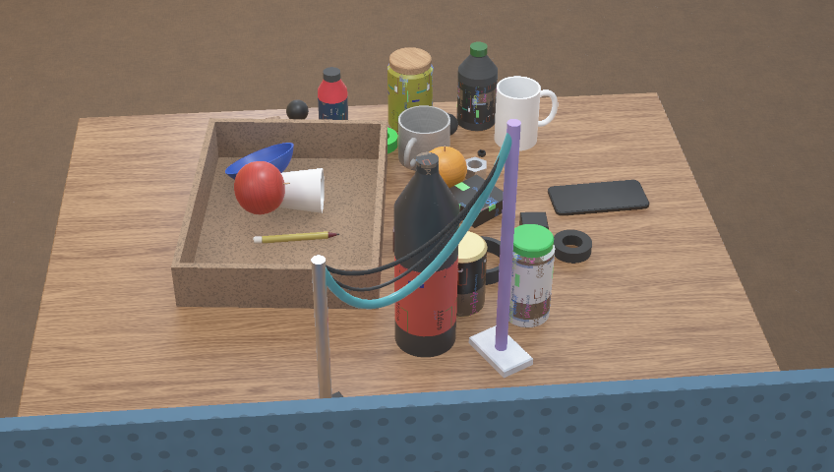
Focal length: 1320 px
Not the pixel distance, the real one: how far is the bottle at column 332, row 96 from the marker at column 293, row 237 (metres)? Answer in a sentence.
A straight line from the bottle at column 332, row 96 to the marker at column 293, row 237 would be 0.31 metres long.
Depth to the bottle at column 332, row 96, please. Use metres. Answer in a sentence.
From the lens, the bottle at column 332, row 96 is about 2.27 metres away.
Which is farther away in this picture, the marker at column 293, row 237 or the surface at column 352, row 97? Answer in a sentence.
Between the marker at column 293, row 237 and the surface at column 352, row 97, the more distant from the lens is the surface at column 352, row 97.
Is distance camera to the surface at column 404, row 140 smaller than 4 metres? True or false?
true
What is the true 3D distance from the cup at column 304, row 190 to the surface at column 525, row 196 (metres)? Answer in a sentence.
As the crow flies, the cup at column 304, row 190 to the surface at column 525, row 196 is 0.37 metres.
